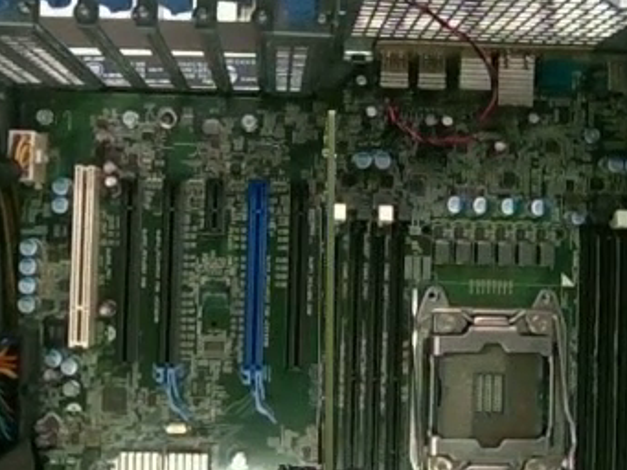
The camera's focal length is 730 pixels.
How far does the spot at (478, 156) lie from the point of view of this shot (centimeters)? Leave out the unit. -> 36.1
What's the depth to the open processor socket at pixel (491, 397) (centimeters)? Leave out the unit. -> 35.7
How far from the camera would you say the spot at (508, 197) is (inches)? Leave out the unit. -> 14.2
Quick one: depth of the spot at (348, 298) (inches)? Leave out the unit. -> 14.0
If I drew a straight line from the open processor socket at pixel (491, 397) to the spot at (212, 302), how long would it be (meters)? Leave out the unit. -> 0.144
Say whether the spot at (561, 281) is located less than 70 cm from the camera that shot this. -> yes
